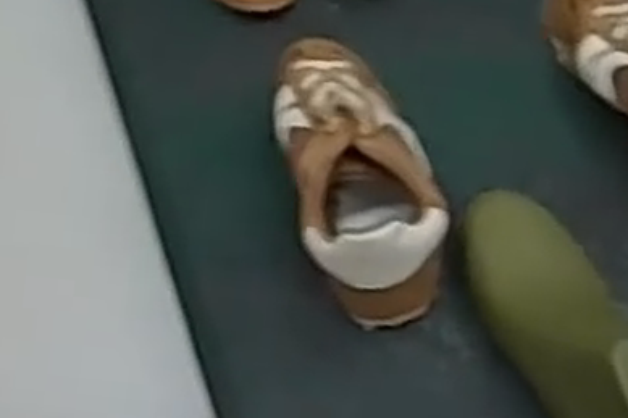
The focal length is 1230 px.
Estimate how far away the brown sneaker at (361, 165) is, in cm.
82.0
